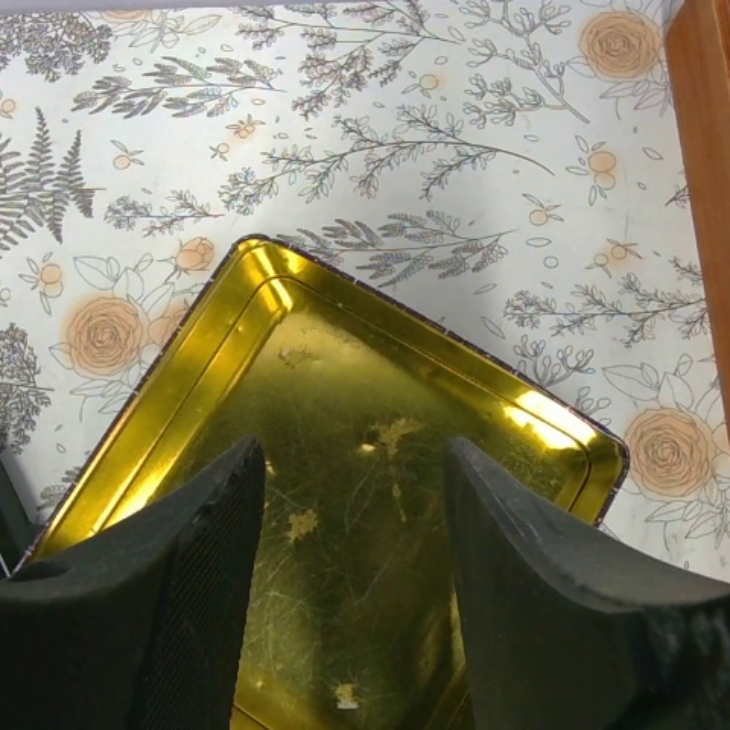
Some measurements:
<question>What's the horizontal offset of the gold tin near (165, 399) from the tool tip in this view, in centimeters?</question>
<answer>7.7 centimetres to the left</answer>
<question>find the forward offset of the gold tin near (165, 399) from the fingertips along the approach axis
(Unit: centimeters)</question>
<answer>8.1 centimetres</answer>
